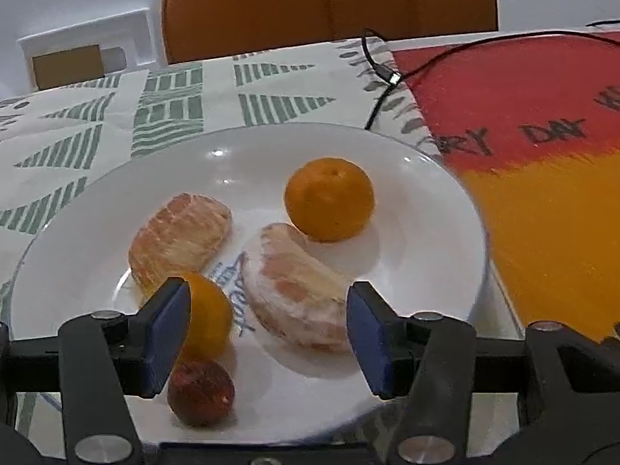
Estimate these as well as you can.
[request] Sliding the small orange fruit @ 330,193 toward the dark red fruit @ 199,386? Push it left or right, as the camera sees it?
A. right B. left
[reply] B
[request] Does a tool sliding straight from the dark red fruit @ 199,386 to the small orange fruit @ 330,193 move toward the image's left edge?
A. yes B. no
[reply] B
